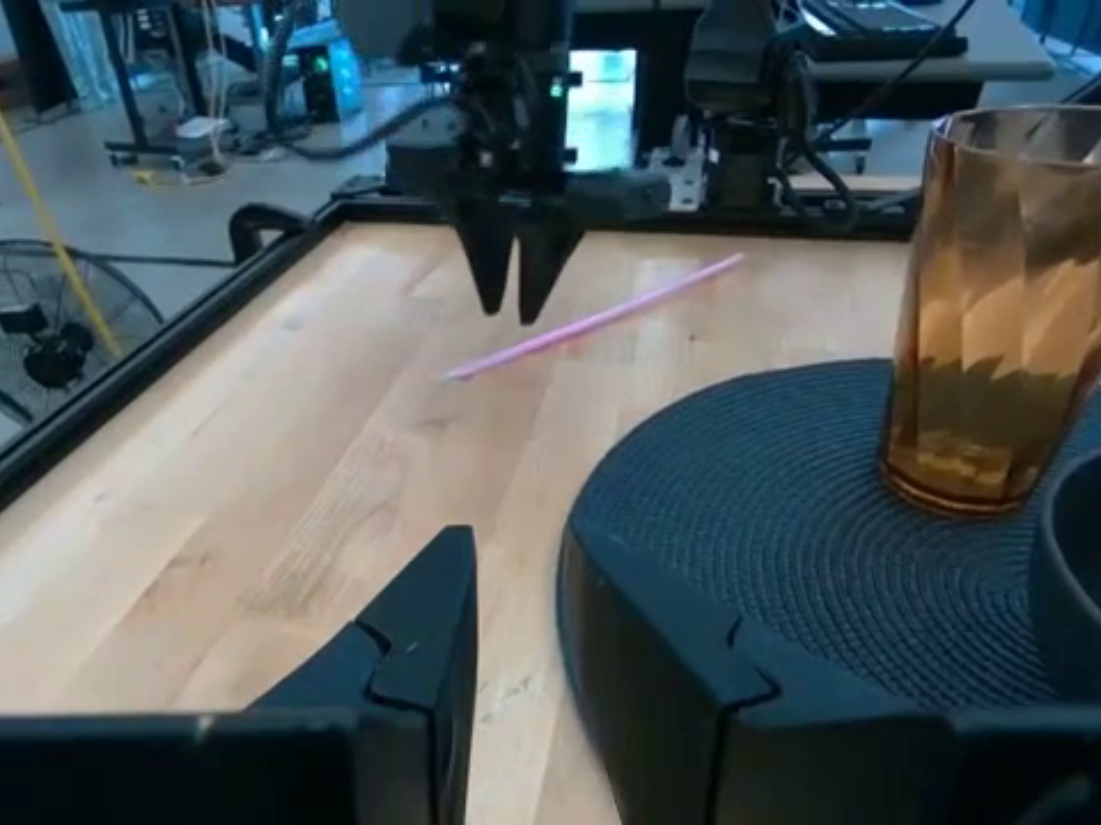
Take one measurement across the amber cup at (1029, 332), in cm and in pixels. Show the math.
True span ≈ 16.9 cm
Endpoints: (1000, 512), (1066, 107)
Apparent span = √((1066 - 1000)² + (512 - 107)²) = 410 px
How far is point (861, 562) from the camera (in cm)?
31.5
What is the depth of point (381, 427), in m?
0.432
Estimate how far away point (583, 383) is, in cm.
45.3
